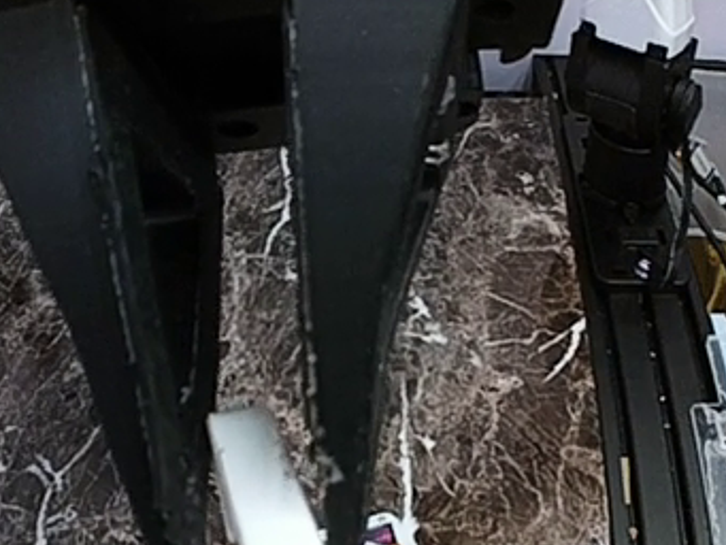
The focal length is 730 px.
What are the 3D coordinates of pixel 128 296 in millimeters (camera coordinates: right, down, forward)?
(-28, 3, 85)

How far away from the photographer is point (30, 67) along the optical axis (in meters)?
0.08

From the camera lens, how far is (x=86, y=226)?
0.08 meters

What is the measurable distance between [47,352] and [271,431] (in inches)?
17.52

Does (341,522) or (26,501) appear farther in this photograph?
(26,501)

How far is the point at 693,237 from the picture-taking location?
1.656 ft

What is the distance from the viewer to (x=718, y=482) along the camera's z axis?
36.8cm

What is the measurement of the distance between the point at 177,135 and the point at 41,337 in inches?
17.31

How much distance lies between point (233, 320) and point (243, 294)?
0.91 inches

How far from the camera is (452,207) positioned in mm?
550

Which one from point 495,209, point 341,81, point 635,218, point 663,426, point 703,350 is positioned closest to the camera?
point 341,81

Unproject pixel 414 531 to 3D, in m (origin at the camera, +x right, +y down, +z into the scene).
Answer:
(0.028, 0.138, 0.374)

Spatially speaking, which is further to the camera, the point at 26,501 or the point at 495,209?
the point at 495,209

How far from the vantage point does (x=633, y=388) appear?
422 millimetres

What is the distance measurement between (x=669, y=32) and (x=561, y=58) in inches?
12.07

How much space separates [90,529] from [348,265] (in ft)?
1.23

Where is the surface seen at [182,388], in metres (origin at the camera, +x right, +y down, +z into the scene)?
(-0.027, 0.017, 0.105)

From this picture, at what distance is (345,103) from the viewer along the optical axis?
0.08 m

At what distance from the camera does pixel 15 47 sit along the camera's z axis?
0.08 metres

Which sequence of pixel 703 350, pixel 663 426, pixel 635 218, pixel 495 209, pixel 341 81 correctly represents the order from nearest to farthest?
pixel 341 81, pixel 663 426, pixel 703 350, pixel 635 218, pixel 495 209

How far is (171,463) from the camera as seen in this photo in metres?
0.09

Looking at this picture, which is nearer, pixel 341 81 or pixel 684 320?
pixel 341 81

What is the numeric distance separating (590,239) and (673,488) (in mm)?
189
